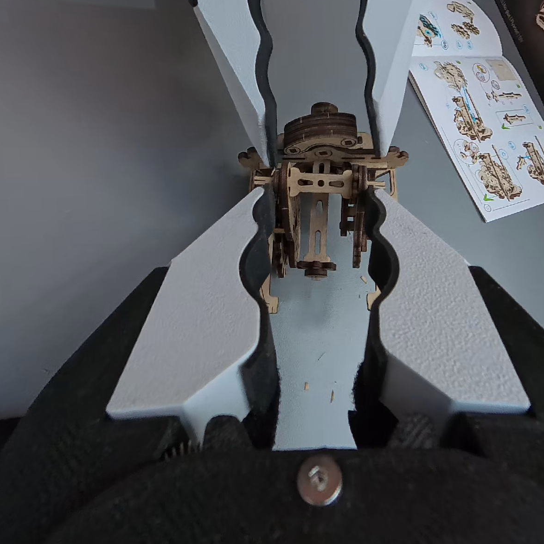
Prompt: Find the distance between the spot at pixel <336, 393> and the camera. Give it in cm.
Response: I'd say 18.9 cm.

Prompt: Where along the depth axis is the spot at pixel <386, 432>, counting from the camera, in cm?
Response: 19.0 cm.

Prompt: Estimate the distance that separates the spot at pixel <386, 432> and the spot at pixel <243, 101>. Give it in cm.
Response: My estimate is 16.7 cm.

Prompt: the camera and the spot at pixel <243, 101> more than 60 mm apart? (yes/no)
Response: yes

